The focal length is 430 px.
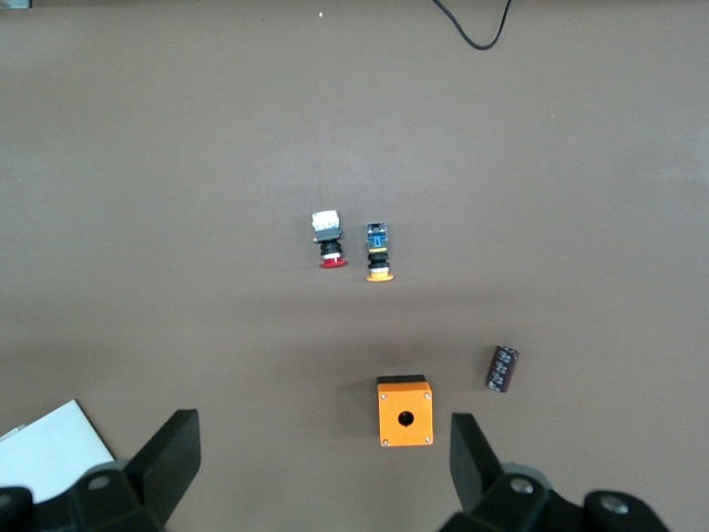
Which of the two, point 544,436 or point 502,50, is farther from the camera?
point 544,436

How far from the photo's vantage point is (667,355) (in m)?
0.64

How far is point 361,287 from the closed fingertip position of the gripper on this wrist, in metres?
0.46

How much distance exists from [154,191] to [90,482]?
57.5cm

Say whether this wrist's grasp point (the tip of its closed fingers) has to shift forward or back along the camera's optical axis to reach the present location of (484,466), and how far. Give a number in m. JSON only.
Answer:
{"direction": "back", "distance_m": 0.049}

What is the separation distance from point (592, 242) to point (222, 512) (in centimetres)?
69.6

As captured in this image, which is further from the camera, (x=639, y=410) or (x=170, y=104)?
(x=639, y=410)

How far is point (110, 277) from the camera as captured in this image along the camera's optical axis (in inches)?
24.65

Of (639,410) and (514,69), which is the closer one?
(514,69)

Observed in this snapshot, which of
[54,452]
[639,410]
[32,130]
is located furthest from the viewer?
[639,410]

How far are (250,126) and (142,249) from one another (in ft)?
0.78

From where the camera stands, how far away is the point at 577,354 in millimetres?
635

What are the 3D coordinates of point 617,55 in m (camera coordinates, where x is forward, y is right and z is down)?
(0.589, 0.361, -0.294)

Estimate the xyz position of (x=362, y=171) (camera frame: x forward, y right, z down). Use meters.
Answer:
(0.607, 0.008, -0.137)

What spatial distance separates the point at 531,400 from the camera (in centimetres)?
64.3

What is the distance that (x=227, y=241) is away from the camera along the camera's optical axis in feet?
2.03

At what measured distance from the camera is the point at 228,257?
0.62 meters

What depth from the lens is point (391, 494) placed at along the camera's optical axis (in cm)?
66.2

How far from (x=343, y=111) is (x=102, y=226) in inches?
15.21

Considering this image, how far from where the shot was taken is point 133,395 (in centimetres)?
64.6

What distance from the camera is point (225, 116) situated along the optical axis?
60.0 cm

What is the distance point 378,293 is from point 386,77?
11.97 inches

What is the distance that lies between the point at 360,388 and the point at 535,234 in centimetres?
34.1

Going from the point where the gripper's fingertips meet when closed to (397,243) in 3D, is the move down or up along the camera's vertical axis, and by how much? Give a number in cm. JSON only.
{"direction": "up", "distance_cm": 9.5}

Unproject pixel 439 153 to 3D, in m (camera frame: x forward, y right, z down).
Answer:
(0.604, 0.116, -0.161)

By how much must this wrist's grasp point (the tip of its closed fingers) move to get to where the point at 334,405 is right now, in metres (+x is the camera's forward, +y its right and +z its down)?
(0.482, -0.024, 0.147)

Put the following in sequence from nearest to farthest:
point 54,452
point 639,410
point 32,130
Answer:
point 54,452 → point 32,130 → point 639,410
